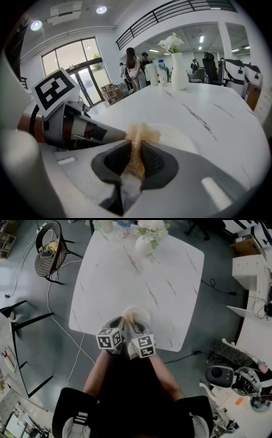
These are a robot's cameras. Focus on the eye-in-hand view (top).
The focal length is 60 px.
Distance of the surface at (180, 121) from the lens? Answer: Roughly 15.2 centimeters.
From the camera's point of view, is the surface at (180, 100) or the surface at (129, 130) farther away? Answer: The surface at (180, 100), I'd say.
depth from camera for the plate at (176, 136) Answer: About 11.4 centimeters from the camera.
